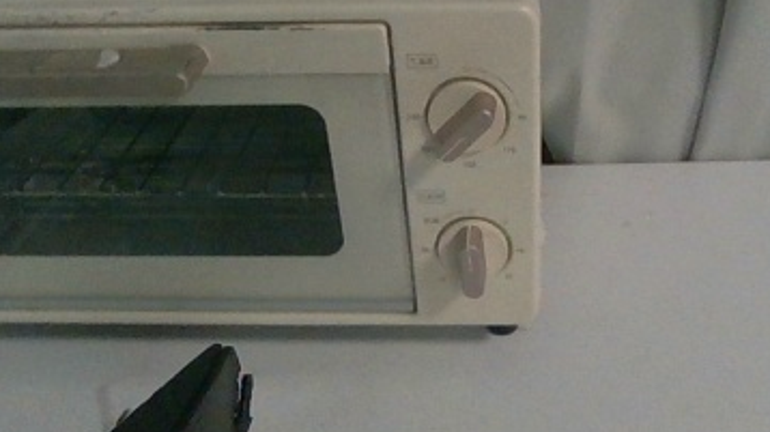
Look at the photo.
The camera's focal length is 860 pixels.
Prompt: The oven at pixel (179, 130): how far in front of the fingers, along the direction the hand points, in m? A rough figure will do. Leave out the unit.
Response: 0.28

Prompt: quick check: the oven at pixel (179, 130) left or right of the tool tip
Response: left

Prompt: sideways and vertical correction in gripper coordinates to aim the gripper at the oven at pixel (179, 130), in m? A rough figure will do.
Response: left by 0.15, down by 0.12

